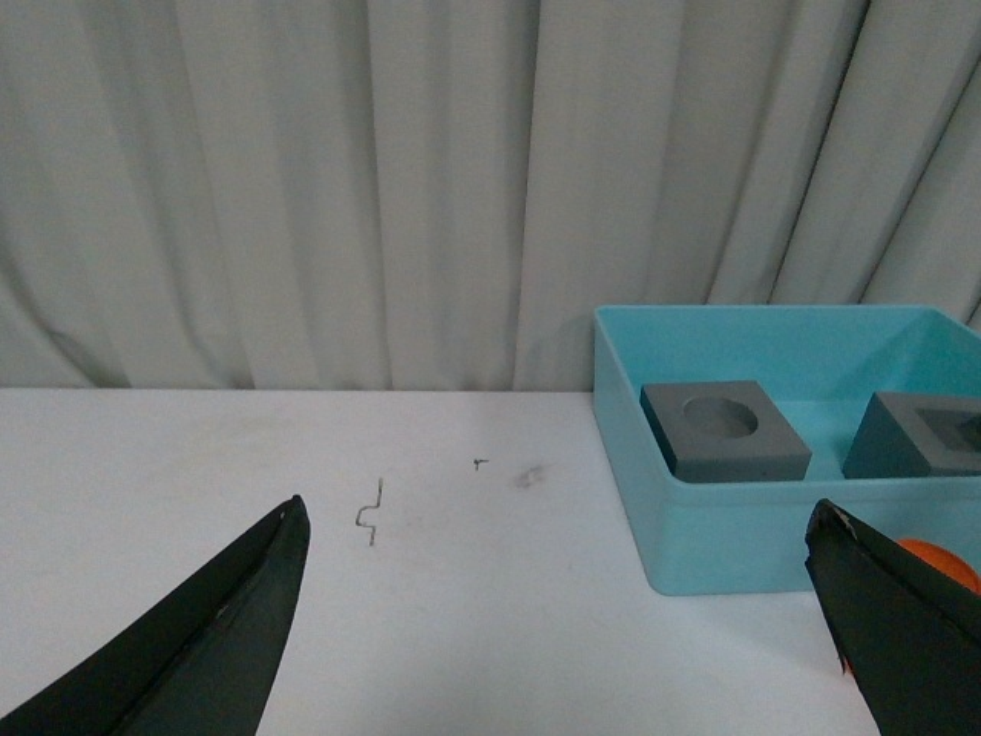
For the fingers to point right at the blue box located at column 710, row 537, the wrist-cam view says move down.
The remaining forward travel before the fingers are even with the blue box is 0.186 m.
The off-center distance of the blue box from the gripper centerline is 0.121 m right.
